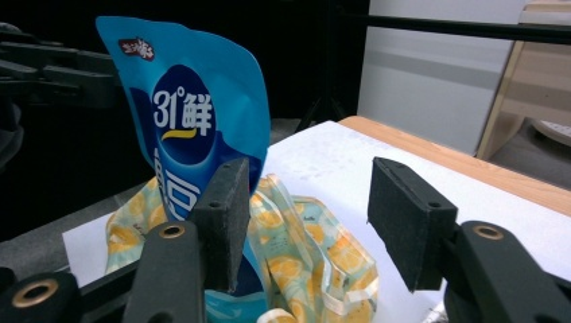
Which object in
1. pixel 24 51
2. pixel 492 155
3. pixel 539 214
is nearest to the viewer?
pixel 24 51

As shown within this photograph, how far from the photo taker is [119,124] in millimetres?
1218

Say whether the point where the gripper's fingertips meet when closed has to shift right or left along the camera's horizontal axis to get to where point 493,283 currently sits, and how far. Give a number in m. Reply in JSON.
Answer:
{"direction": "right", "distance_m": 0.026}

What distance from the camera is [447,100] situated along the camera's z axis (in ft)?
4.559

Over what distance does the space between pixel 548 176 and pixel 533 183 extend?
124.7 centimetres

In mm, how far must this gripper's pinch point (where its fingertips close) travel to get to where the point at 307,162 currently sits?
386

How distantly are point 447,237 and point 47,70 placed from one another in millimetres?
257

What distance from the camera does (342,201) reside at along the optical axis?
409 millimetres

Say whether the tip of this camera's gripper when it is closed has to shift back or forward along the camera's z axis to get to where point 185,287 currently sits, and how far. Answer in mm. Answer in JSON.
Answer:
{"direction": "back", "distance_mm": 61}

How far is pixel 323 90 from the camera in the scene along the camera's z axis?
5.084 feet

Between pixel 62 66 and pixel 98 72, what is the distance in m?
0.027

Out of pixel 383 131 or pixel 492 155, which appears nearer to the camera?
pixel 383 131

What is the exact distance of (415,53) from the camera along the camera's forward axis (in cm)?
142.2

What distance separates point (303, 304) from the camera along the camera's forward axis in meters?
0.209

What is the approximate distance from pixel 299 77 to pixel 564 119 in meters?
1.128

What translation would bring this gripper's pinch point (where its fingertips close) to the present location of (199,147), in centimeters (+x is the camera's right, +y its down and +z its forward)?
(-6.1, -1.7, 6.8)

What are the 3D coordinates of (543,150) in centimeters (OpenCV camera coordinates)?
(136.0, -6.4, 152.1)

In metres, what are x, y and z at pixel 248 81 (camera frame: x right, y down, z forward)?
(-0.017, -0.039, 0.142)

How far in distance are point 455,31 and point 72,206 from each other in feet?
5.330

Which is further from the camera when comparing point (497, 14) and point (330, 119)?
point (330, 119)

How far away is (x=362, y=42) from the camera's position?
4.451ft

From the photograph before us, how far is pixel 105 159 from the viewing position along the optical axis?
1.239m

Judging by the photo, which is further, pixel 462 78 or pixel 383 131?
pixel 462 78

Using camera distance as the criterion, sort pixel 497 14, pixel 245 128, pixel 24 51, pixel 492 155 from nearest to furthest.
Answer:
pixel 245 128 < pixel 24 51 < pixel 497 14 < pixel 492 155

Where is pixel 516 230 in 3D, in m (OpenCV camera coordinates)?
(0.277, 0.082, 0.346)

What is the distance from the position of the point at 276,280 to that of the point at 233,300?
0.048 metres

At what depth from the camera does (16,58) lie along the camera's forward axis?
21.4 cm
